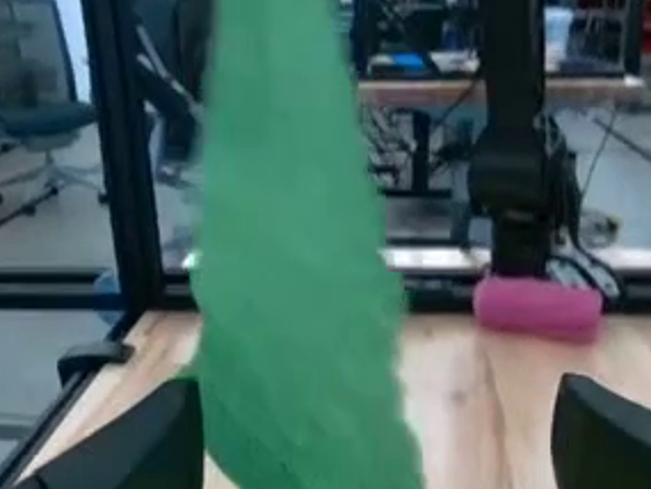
The depth of point (528, 108) is 61.3 cm.
The depth of point (14, 275) is 78.0 cm.
The depth of point (161, 124) is 68.3 cm.
